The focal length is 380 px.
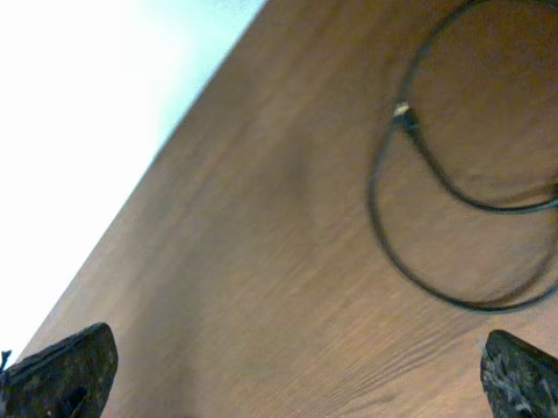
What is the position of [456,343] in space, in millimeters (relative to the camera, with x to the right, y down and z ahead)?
(149, 112, 306)

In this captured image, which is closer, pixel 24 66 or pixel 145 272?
pixel 24 66

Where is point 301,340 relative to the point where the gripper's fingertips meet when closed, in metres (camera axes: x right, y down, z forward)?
(0.018, 0.100, 0.290)

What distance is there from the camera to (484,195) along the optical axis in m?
0.307

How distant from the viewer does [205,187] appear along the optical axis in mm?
484

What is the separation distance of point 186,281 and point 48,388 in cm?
41.9

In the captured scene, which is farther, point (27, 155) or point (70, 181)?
point (70, 181)

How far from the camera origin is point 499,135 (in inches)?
12.01

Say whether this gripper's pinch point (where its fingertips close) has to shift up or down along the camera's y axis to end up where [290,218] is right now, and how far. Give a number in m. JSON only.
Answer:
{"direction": "up", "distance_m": 0.024}

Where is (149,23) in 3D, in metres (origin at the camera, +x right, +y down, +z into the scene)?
(-0.137, -0.197, 0.408)

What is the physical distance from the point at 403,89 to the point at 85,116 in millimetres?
352

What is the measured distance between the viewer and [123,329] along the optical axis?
539 millimetres

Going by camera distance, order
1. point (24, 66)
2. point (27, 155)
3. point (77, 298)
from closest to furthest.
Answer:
1. point (24, 66)
2. point (27, 155)
3. point (77, 298)

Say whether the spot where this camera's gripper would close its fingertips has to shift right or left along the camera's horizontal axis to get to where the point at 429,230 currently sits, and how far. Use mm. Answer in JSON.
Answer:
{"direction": "right", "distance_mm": 128}

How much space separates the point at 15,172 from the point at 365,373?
1.436 feet

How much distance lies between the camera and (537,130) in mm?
290

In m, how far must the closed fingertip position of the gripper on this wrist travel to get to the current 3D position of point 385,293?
0.269

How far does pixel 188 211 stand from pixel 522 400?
452mm

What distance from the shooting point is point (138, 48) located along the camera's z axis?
16.57 inches

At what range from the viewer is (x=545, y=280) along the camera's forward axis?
27.6cm

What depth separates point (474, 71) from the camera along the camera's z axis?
1.053 feet

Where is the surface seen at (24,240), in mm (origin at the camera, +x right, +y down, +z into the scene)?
(-337, 43, 521)

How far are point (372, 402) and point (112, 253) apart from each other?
16.53 inches

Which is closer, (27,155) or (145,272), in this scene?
(27,155)

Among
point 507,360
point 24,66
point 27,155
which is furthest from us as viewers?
point 27,155

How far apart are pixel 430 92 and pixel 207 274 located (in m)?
0.320

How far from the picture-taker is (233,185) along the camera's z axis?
0.459 m
